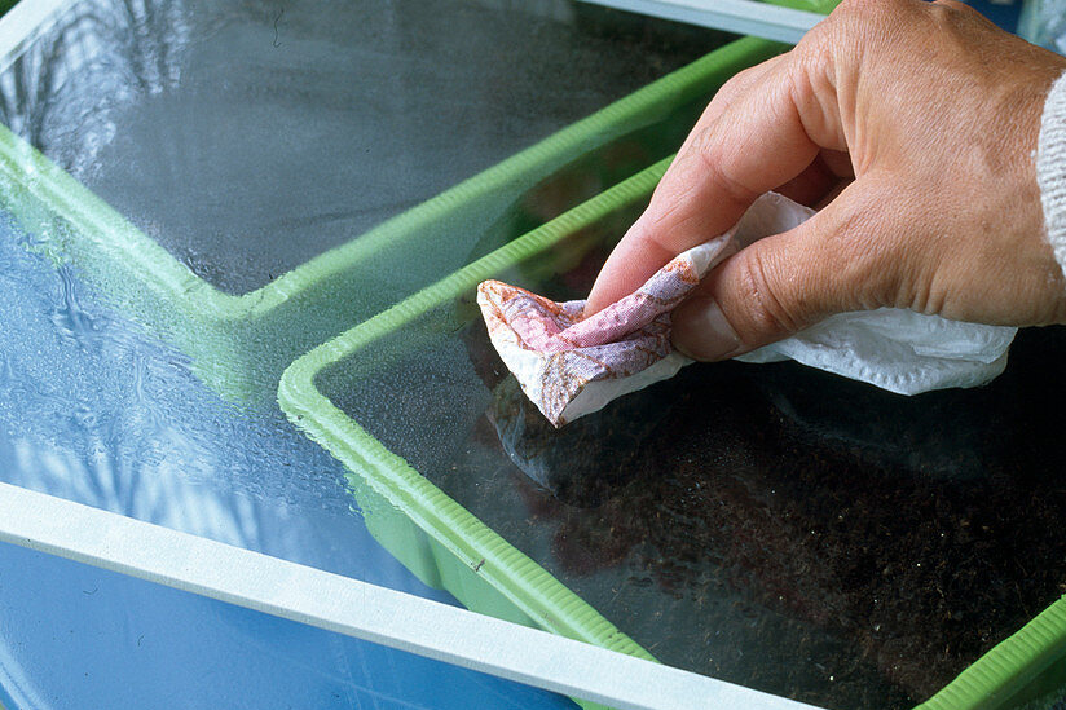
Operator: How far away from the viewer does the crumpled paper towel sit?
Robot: ~20.2 inches.
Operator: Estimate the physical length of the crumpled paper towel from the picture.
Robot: ~5.7 inches.
